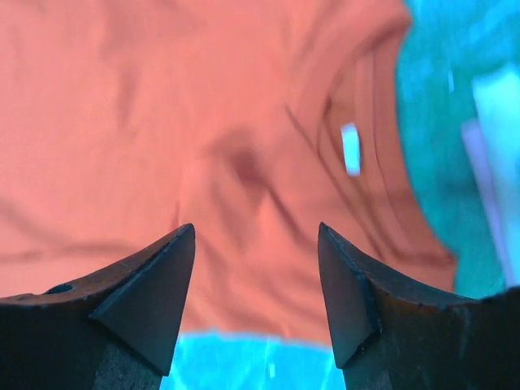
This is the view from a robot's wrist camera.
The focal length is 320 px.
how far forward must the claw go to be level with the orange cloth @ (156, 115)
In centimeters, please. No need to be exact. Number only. 12
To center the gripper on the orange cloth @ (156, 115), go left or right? left
